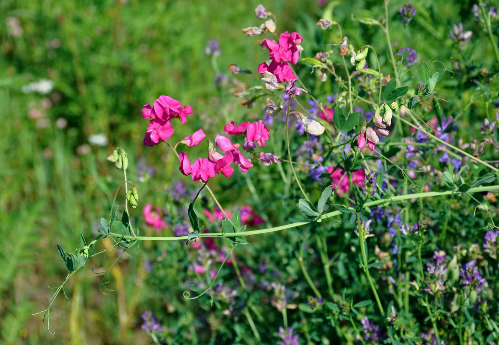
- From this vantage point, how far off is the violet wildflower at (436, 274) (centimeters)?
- 60.0 cm.
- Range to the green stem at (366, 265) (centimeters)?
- 57.0 cm.
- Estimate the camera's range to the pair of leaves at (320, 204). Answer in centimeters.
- 53.2 cm.
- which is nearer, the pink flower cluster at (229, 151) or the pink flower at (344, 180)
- The pink flower cluster.
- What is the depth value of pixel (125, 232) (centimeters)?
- 53.1 cm.
